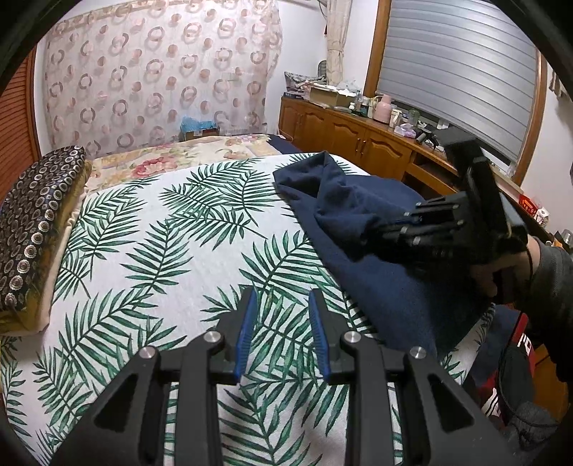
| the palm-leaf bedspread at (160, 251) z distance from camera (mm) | 211 |
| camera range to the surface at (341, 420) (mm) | 115 |
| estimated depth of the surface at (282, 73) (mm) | 1802 |
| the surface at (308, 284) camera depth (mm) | 211 |
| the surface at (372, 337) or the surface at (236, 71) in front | surface at (372, 337) |
